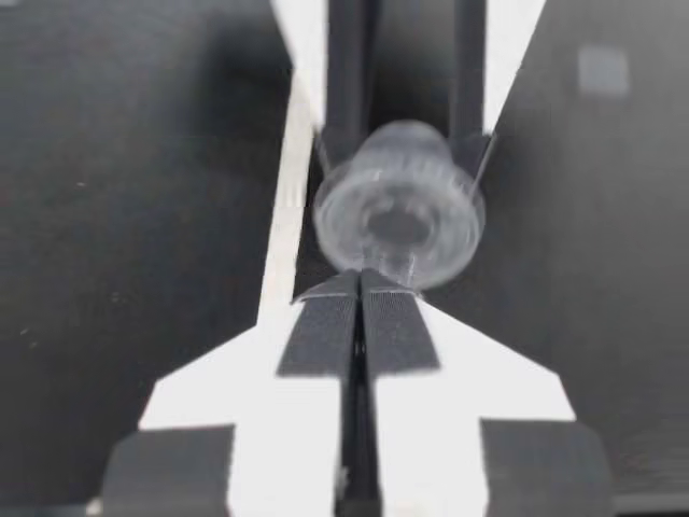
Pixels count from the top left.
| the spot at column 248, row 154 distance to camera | 21 cm |
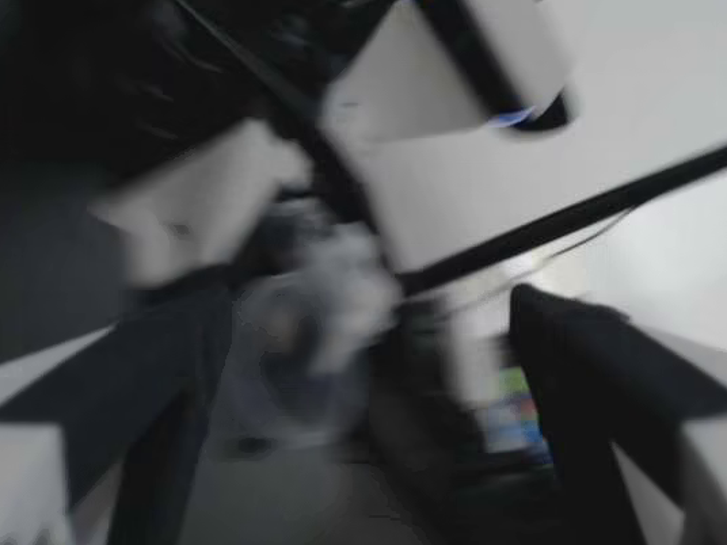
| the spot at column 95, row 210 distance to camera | 47 cm |
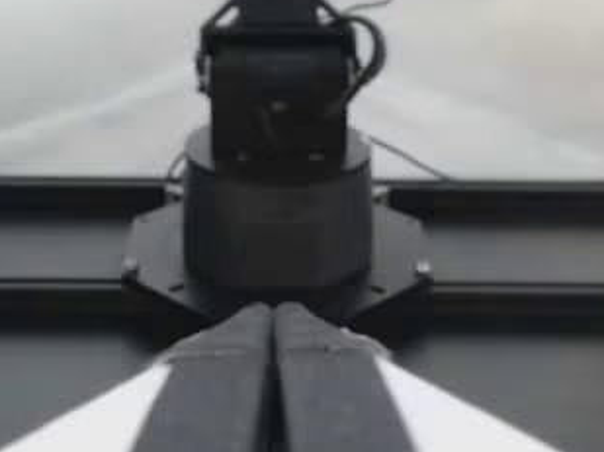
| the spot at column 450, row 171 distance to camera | 102 cm |
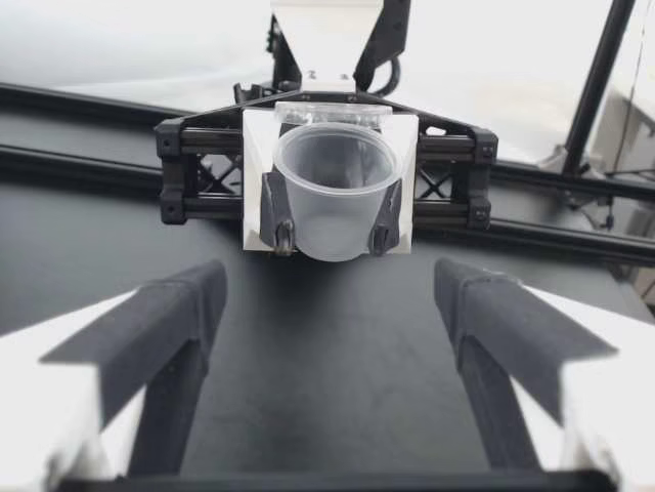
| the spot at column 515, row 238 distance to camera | 64 cm |
